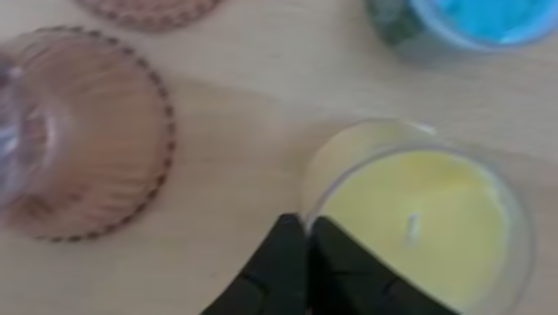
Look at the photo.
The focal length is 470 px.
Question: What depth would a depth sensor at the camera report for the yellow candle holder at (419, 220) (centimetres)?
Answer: about 20.0 centimetres

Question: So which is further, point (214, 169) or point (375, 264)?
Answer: point (214, 169)

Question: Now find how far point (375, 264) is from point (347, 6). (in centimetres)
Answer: about 17.0 centimetres

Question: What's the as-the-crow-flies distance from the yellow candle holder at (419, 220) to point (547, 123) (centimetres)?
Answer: about 9.6 centimetres

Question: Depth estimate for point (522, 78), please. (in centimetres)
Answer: about 24.0 centimetres

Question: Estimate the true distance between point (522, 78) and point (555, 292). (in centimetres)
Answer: about 10.7 centimetres

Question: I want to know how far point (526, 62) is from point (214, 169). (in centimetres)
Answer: about 16.5 centimetres

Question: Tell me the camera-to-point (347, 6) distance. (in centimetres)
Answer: about 22.4 centimetres

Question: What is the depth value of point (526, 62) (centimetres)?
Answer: about 24.1 centimetres

